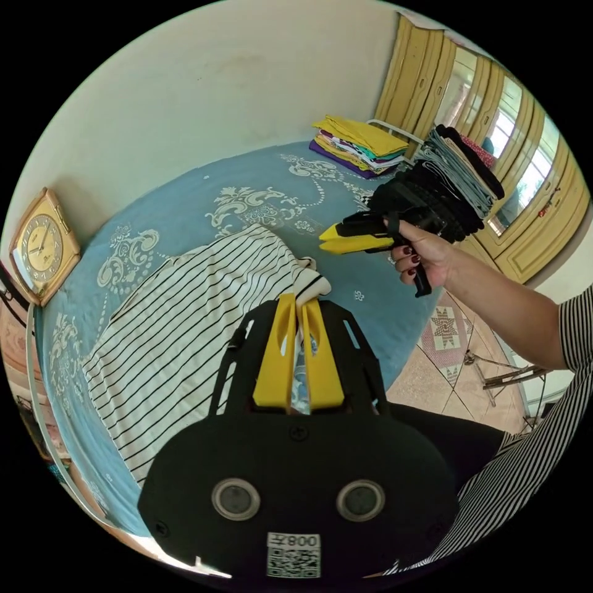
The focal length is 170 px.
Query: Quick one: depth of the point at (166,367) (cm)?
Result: Depth: 26.1cm.
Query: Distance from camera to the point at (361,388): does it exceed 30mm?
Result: yes
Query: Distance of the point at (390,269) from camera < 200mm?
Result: no
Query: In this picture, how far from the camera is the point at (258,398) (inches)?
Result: 2.4in or so.
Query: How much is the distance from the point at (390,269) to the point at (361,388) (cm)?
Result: I get 44.4cm.
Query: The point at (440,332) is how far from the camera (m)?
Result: Roughly 1.025m.
